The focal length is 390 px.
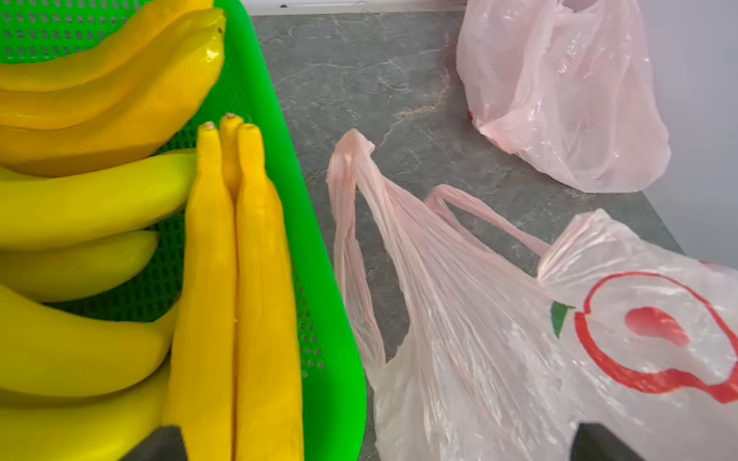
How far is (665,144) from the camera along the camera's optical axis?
1.690 feet

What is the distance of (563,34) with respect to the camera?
512 mm

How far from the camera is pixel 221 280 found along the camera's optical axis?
213 millimetres

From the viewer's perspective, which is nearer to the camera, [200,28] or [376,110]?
[200,28]

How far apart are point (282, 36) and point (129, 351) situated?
1.188ft

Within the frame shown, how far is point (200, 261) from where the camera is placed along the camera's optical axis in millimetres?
215

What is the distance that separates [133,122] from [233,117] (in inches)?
3.63

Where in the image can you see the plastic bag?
(503, 365)

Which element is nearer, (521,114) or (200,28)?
(200,28)

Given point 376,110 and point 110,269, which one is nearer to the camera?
point 110,269

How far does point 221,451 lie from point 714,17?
2.287 feet

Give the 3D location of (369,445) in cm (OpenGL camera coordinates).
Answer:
(0.1, -15.1, -29.9)

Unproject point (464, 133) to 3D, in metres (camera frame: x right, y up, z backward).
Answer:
(0.117, 0.112, -0.483)

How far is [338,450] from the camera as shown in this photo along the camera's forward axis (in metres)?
0.20

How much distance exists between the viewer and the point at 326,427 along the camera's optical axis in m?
0.21

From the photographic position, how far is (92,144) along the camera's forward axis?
26.4 centimetres

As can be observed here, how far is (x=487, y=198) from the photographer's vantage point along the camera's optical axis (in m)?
0.45

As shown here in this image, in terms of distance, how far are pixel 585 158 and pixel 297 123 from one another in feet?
1.16
